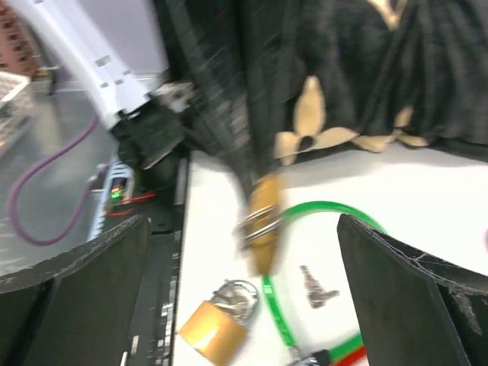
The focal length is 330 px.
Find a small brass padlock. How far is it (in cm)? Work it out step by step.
Pixel: (213, 331)
Endpoints: (204, 301), (246, 335)
Apparent span = sqrt((246 - 204)^2 + (335 - 301)^2) = 54 px
Real span: about 6.3 cm
Depth = focal length * real span / apparent span = 330 * 6.3 / 54 = 38.5 cm
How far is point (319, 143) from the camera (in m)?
0.492
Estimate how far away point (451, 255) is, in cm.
46.1
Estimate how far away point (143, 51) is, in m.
0.712
